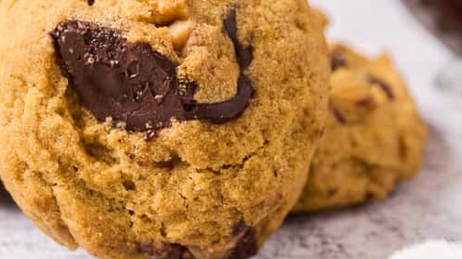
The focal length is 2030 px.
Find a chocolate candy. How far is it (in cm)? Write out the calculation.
Position in the image: (141, 78)
Edges: (59, 59), (247, 104)
Span in pixels = √((247 − 59)² + (104 − 59)²) = 193 px
True span ≈ 3.3 cm
Depth = focal length × true span ÷ span in pixels = 2030 × 3.3 ÷ 193 = 34.7 cm
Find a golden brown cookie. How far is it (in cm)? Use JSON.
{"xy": [155, 95], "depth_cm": 35.0}
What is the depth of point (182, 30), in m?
0.352
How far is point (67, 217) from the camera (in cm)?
35.7
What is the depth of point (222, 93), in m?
0.351
